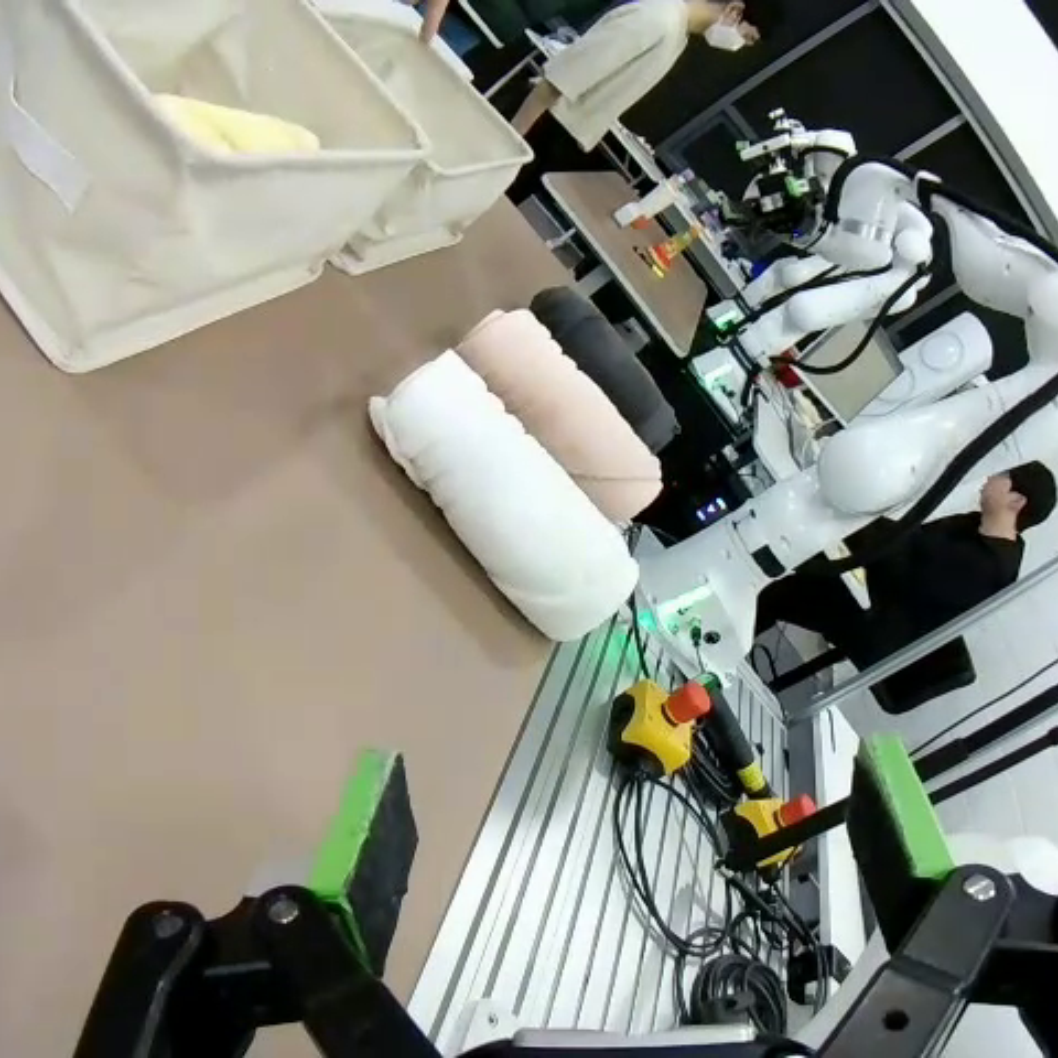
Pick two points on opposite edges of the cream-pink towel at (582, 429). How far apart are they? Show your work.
Physical size ≈ 21.1 cm
Opposite edges: (483, 320), (649, 503)
Size in pixels = √((649 - 483)² + (503 - 320)²) = 247 px
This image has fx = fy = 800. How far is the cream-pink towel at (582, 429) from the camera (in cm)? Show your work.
Depth = focal length × physical size / size in pixels = 800 × 21.1 / 247 = 68.3 cm
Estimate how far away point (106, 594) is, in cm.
28.9
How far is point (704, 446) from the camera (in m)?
2.03
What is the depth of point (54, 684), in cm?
24.8
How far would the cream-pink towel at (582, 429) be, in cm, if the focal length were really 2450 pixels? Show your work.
Depth = focal length × physical size / size in pixels = 2450 × 21.1 / 247 = 209.3 cm
